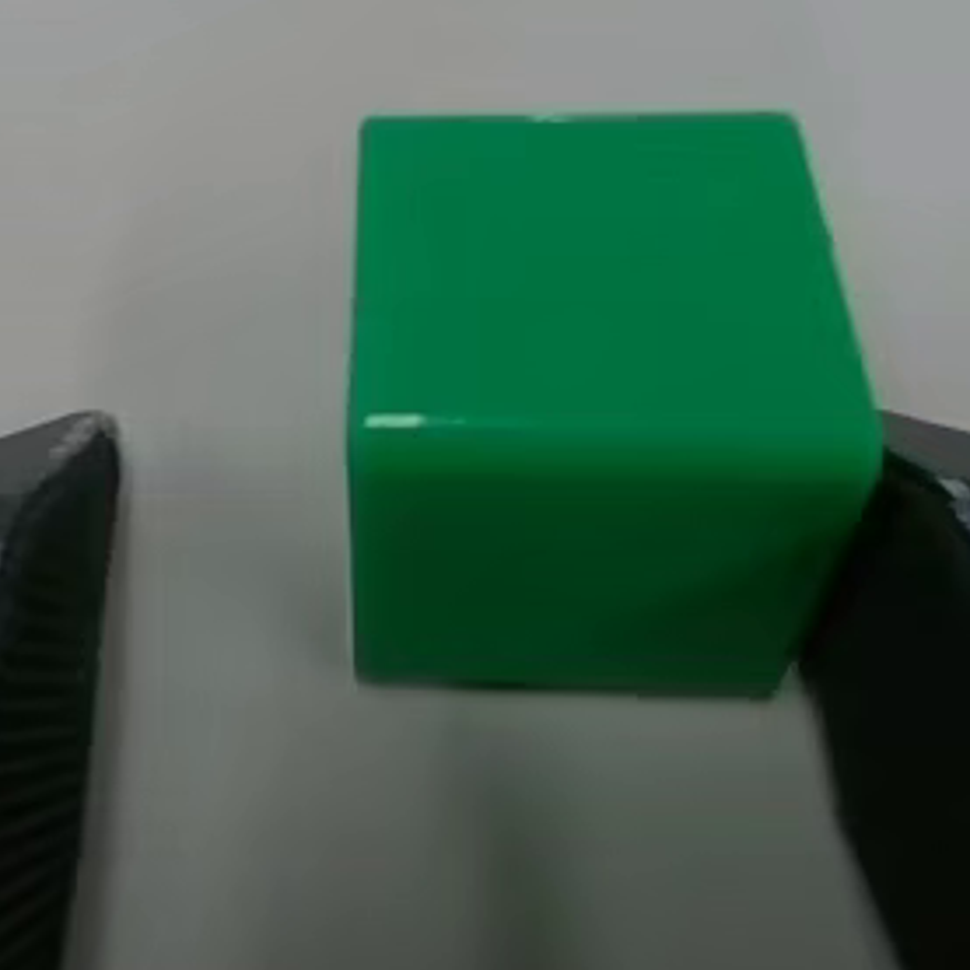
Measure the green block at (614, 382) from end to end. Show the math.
Real span ≈ 4.0 cm
Edge pixels: (614, 117), (614, 691)
Apparent span = 691 − 117 = 574 px
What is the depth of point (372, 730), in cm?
9.5
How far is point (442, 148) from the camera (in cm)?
9.4
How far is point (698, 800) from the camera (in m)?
0.091
